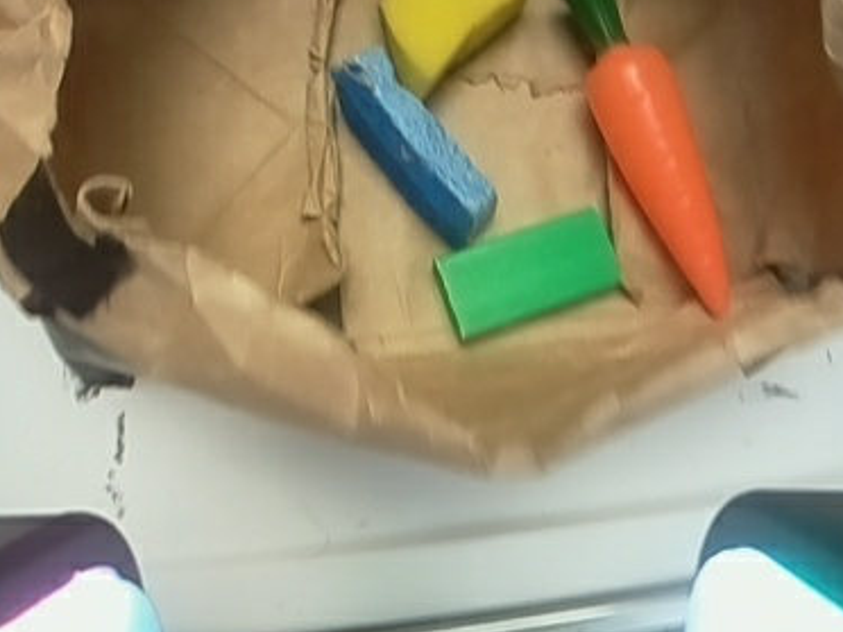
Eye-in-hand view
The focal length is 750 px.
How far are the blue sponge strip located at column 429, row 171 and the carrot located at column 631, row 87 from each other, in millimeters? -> 72 millimeters.
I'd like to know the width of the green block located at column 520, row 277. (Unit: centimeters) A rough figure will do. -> 3 centimeters.
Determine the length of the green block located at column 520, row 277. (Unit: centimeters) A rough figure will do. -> 6 centimeters.
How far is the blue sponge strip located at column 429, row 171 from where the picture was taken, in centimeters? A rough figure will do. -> 25 centimeters.
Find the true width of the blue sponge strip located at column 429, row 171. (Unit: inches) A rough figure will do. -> 1 inch.
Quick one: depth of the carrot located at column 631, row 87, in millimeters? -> 245 millimeters.
